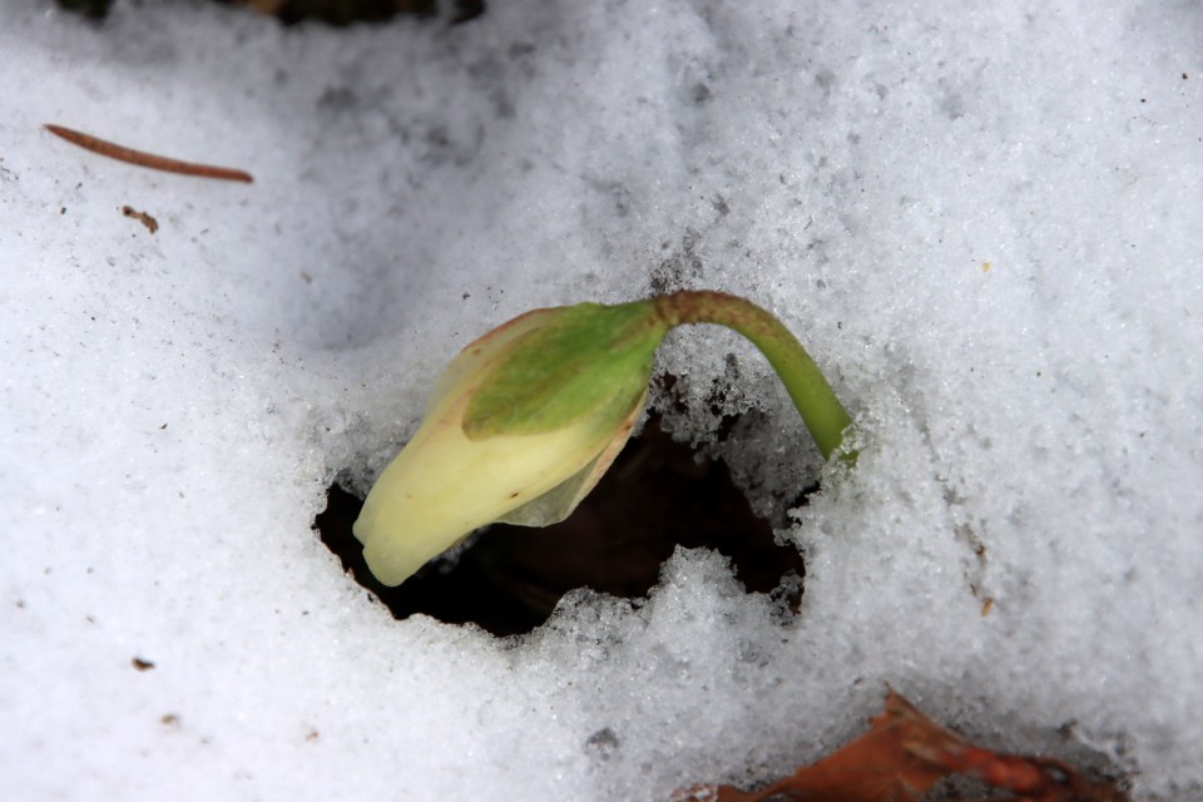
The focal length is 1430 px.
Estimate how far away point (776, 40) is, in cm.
12.0
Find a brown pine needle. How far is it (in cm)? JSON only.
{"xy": [144, 156], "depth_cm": 12.3}
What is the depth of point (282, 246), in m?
0.127
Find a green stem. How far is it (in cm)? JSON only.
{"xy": [777, 355], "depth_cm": 10.2}
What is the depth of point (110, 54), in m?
0.128
